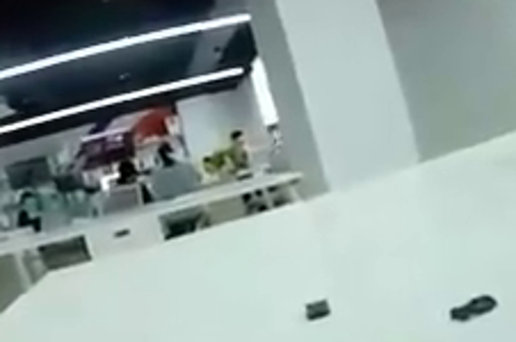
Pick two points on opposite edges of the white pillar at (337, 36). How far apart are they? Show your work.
True size ≈ 89.3 cm
Edges: (263, 57), (382, 24)
Size in pixels = √((382 - 263)² + (57 - 24)²) = 123 px
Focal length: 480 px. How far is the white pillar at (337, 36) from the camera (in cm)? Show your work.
Distance = focal length × true size / size in pixels = 480 × 89.3 / 123 = 348.5 cm
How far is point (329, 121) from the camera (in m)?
3.170
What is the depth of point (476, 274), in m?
0.358
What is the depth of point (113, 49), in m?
4.840
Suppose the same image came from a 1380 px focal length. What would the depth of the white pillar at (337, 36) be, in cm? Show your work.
Distance = focal length × true size / size in pixels = 1380 × 89.3 / 123 = 1001.9 cm
